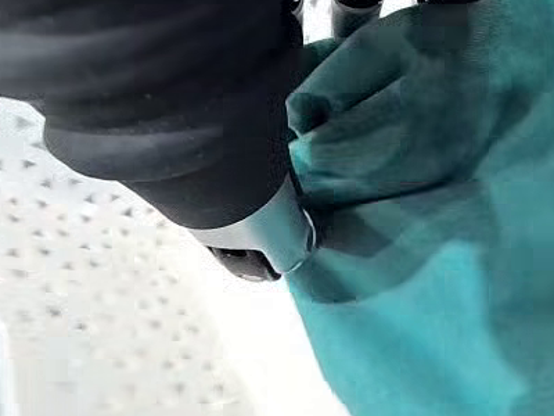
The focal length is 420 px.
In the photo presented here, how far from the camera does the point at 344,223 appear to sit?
108 mm

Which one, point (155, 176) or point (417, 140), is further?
point (417, 140)

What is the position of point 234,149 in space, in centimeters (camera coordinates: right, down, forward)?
(-0.6, -0.9, 6.4)

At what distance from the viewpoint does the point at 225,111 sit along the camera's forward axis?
60 millimetres

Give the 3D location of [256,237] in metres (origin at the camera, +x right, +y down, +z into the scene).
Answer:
(-0.004, 0.005, 0.079)

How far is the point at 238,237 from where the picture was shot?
7.8 centimetres

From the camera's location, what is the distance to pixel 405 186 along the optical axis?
103mm

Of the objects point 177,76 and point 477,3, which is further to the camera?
point 477,3

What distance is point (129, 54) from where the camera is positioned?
4.9 cm

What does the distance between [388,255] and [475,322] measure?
2.6 centimetres

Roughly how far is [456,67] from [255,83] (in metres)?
0.06

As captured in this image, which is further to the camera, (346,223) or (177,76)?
(346,223)

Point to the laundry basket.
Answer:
[78, 300]

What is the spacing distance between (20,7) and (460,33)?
9.4cm

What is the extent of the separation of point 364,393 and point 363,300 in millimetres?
23

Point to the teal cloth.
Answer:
(533, 244)

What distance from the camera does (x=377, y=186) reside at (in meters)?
0.10

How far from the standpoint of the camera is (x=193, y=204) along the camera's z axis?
0.07 metres

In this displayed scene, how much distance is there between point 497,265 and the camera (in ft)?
0.34
